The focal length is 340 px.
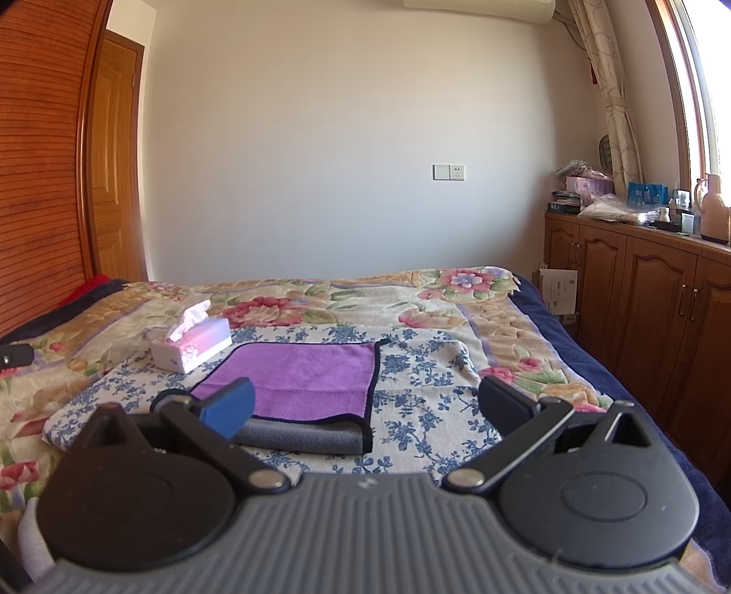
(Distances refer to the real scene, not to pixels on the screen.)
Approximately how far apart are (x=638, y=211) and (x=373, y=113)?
4.462 ft

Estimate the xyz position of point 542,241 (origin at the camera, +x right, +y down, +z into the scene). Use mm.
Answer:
(993, -328, 1725)

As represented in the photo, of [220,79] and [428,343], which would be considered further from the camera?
[220,79]

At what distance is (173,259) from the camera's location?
73.76 inches

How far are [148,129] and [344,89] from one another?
127.0cm

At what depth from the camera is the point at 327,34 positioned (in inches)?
57.06

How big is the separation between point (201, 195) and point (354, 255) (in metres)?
0.98

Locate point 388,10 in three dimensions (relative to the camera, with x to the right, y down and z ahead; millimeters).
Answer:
(119, -1634, 1385)

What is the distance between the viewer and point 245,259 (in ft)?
6.08

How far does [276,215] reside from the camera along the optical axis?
5.809 feet

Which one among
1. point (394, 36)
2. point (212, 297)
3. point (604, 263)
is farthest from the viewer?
point (394, 36)

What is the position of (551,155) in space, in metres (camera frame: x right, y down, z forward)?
(1.033, -0.812, 1.575)

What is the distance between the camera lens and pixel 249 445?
0.35 metres

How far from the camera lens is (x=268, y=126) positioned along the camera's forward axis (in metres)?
1.62

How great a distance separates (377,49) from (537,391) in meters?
1.82

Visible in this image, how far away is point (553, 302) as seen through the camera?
146.8cm

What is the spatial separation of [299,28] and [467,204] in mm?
1410

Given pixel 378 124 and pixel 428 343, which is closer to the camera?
pixel 428 343

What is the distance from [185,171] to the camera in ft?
5.58

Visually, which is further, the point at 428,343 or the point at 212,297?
the point at 212,297

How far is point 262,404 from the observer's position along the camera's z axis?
429 millimetres

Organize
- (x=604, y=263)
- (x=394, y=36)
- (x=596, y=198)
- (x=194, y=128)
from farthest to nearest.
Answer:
(x=194, y=128) > (x=394, y=36) > (x=596, y=198) > (x=604, y=263)

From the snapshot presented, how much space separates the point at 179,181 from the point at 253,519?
2143 millimetres
